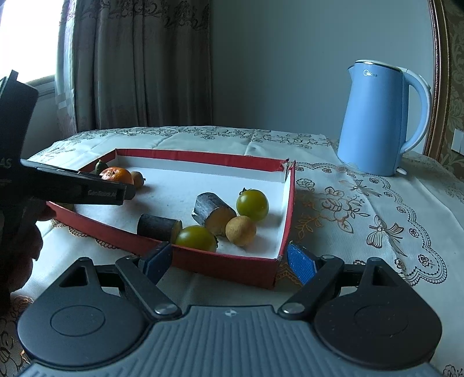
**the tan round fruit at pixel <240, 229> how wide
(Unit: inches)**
Approx. 1.1 inches.

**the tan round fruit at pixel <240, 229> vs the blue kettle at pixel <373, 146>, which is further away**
The blue kettle.

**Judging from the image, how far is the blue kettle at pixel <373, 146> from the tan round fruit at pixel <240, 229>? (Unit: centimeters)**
Approx. 34.1 centimeters.

